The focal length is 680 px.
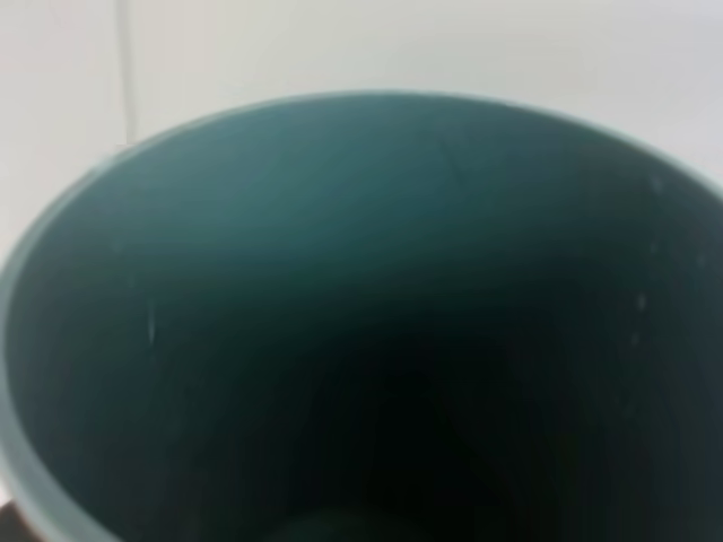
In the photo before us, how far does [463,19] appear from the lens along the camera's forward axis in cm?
32.1

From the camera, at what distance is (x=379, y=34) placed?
1.087 feet

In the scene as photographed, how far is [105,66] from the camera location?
0.368 metres

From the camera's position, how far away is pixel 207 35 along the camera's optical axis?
346 millimetres

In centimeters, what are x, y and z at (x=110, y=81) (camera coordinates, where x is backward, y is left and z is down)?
(-37.2, 13.5, -10.5)

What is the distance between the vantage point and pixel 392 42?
33.2cm

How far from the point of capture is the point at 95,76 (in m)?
0.373

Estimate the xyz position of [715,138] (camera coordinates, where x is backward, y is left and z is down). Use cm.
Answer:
(-32.3, -16.8, -6.4)

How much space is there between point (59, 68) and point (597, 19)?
0.279 meters

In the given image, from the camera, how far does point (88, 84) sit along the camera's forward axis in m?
0.377

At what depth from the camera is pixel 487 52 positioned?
32.7cm

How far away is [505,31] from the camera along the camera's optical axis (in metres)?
0.320

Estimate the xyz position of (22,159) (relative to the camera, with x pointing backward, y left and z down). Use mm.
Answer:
(-424, 208, -71)
